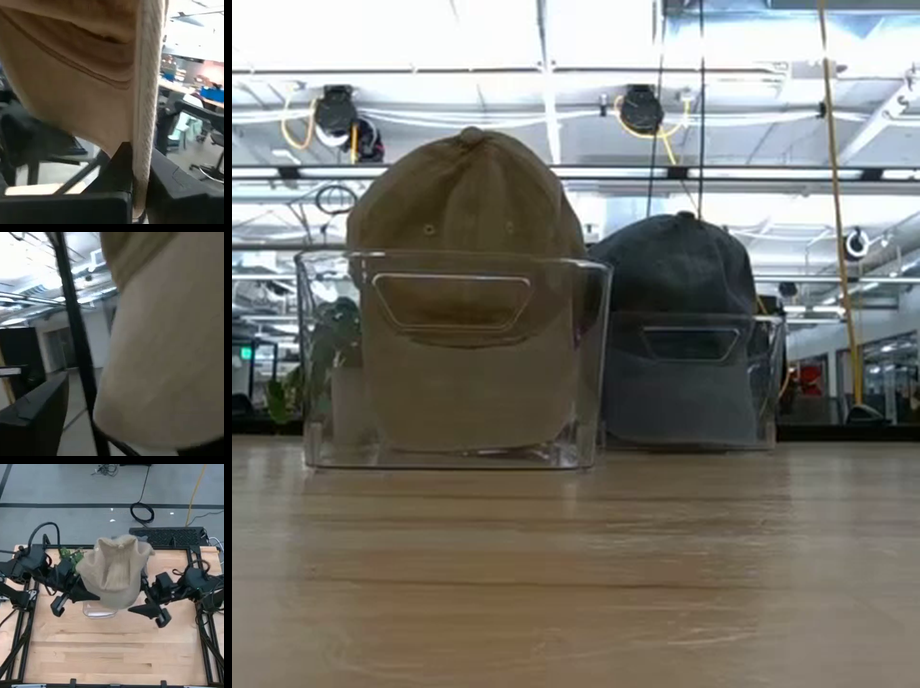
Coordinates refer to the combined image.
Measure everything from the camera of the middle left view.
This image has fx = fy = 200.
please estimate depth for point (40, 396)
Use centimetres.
7.3 cm
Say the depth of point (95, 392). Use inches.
24.3 in
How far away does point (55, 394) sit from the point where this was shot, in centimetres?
7.7 cm
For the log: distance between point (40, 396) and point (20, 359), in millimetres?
2920 mm
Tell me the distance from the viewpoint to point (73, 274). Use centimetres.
60.4 cm
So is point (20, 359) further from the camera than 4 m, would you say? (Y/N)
N
